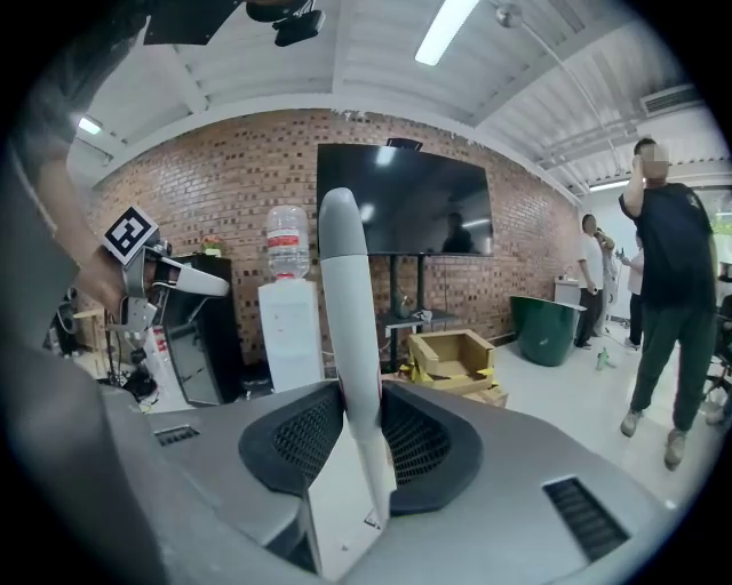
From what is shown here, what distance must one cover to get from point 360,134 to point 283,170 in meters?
0.795

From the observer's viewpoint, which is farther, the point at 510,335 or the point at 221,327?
the point at 510,335

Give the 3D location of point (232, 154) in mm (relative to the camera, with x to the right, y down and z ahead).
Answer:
(-1155, -1215, 1111)

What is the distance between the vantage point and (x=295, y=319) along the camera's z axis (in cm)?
95.8

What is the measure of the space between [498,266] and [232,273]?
270.4 centimetres

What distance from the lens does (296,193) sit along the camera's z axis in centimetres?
126.9

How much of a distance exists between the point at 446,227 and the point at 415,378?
0.970 meters

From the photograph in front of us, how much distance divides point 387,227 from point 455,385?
36.96 inches

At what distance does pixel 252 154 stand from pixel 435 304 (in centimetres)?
218.5

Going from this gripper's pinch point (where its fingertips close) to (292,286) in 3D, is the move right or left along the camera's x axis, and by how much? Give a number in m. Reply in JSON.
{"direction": "left", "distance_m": 0.382}

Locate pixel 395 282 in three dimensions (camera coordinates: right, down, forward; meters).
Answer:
(0.243, -0.042, 1.200)

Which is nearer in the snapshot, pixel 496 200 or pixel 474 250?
pixel 474 250

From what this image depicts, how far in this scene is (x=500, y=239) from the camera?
167.4 centimetres

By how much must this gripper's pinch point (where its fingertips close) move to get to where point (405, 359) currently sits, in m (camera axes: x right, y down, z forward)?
(0.447, 0.640, 1.490)

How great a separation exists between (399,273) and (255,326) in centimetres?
132.4

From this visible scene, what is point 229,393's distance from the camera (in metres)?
1.000

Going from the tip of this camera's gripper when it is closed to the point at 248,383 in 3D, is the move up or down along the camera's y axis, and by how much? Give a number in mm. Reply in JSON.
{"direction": "down", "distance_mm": 625}

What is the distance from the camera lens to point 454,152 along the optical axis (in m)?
1.471

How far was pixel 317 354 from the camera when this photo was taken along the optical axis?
1012mm

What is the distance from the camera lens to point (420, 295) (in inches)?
48.93

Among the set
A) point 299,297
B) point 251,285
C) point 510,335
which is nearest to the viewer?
point 299,297

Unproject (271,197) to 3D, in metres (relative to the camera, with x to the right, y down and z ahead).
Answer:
(-0.729, -0.755, 1.235)

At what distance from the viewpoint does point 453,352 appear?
1002mm

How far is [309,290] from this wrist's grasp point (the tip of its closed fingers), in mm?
901

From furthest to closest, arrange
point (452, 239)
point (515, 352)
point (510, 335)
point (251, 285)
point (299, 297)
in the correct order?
point (510, 335) > point (515, 352) > point (251, 285) > point (452, 239) > point (299, 297)

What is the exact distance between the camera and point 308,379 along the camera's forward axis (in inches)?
39.61

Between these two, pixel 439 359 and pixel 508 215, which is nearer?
pixel 439 359
